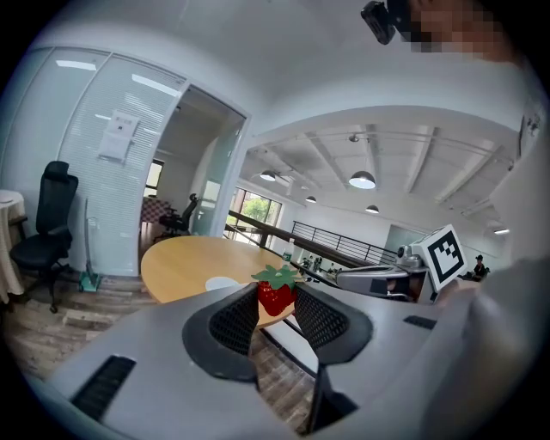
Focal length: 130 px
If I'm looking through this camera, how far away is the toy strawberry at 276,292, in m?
approx. 0.09 meters
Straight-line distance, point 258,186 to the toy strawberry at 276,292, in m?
approx. 5.47 meters
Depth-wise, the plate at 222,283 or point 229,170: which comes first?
the plate at 222,283
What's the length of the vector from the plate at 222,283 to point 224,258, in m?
approx. 0.30 meters
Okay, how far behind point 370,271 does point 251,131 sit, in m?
approx. 1.49 meters
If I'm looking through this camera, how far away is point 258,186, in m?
approx. 5.31 meters
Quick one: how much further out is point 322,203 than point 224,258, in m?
approx. 5.98 meters
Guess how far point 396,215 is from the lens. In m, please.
approx. 4.47 meters
